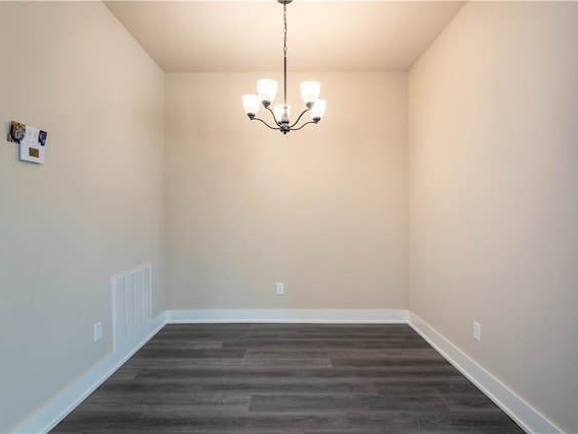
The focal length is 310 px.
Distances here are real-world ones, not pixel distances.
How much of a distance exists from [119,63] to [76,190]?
1224mm

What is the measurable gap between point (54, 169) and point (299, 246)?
7.74 ft

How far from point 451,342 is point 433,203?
4.03 ft

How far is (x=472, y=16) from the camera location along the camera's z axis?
2.27 metres

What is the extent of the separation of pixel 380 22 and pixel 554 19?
129 cm

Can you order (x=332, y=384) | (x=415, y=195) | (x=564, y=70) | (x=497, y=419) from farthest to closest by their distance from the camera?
(x=415, y=195)
(x=332, y=384)
(x=497, y=419)
(x=564, y=70)

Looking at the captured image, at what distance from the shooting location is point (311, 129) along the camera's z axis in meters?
3.47

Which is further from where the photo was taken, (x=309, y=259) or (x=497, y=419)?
(x=309, y=259)

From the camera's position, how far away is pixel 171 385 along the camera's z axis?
2219 millimetres

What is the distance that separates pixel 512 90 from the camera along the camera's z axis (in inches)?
73.8

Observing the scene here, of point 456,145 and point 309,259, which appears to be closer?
point 456,145

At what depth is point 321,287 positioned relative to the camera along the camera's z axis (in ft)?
11.5

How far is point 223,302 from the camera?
3.51 metres

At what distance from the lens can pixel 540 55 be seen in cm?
166

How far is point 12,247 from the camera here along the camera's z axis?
1.56 meters

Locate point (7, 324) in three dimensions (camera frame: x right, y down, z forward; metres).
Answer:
(-1.40, 0.54, 1.52)

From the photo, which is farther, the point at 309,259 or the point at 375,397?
the point at 309,259

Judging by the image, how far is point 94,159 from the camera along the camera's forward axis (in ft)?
7.33

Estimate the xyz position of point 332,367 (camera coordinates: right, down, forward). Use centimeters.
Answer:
(35, 122, 248)

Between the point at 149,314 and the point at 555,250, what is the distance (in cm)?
326

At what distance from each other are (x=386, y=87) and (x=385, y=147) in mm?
676

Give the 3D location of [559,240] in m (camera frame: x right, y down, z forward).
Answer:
(1.36, 0.12, 1.55)

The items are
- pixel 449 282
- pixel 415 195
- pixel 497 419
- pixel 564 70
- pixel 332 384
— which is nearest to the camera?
pixel 564 70
